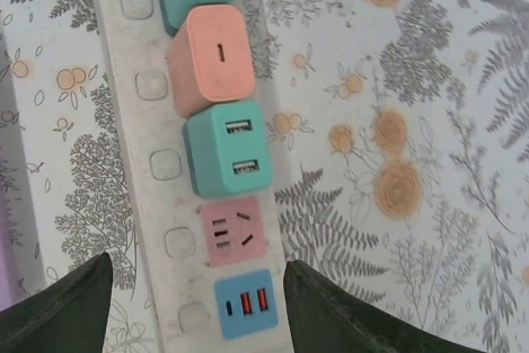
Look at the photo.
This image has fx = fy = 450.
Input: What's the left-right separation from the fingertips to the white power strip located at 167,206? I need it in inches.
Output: 0.7 in to the left
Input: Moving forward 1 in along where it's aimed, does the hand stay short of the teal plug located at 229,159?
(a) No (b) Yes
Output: b
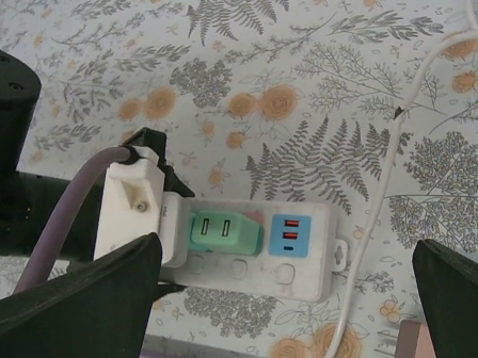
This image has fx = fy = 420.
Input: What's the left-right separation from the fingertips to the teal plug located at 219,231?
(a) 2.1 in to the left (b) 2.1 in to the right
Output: a
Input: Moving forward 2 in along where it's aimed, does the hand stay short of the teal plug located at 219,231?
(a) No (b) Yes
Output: b
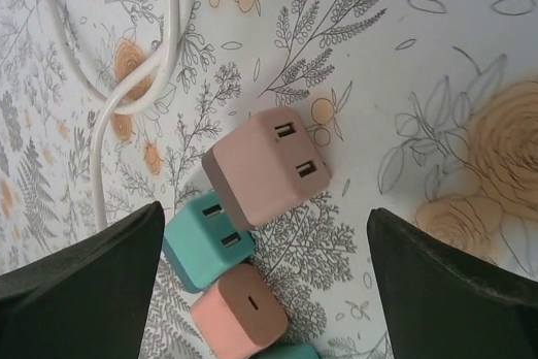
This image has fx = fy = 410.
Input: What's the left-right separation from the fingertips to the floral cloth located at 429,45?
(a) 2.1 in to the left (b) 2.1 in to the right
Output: b
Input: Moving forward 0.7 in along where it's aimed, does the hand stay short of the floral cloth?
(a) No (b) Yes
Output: b
